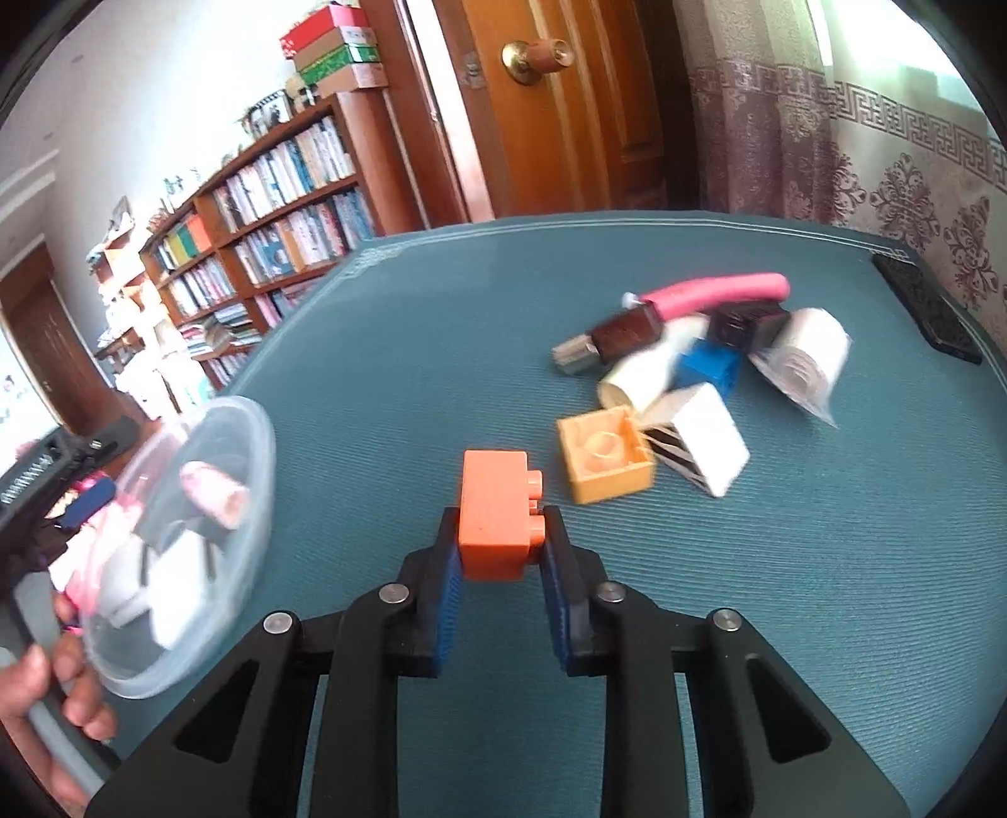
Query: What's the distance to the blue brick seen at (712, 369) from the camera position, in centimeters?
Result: About 14.7 cm from the camera.
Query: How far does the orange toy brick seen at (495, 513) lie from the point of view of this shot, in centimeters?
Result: 10.6 cm from the camera.
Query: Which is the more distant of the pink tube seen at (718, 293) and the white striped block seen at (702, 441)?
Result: The farther one is the pink tube.
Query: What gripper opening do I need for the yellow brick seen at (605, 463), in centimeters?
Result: Looks like 3.3 cm.
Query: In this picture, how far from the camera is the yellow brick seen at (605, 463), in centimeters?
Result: 14.4 cm.
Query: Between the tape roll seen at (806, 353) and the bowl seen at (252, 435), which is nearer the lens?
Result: The tape roll is in front.
